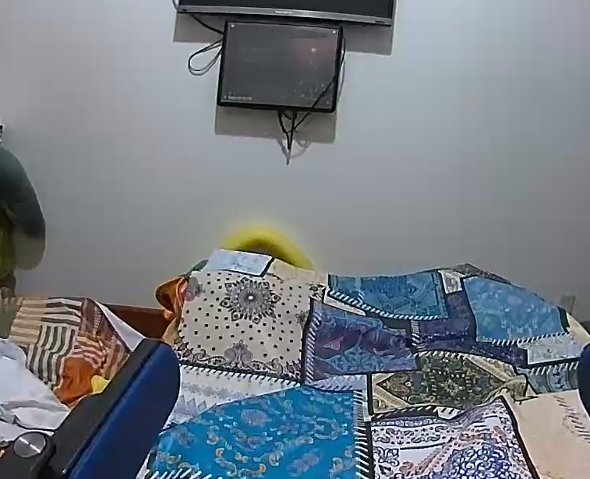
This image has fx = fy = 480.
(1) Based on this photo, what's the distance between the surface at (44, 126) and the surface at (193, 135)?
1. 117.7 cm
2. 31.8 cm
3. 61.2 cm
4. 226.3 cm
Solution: 3. 61.2 cm
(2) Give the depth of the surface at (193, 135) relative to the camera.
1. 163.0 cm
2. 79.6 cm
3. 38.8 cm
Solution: 1. 163.0 cm
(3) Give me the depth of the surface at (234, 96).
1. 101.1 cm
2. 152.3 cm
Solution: 2. 152.3 cm
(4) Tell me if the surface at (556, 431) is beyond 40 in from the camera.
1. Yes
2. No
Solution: 2. No
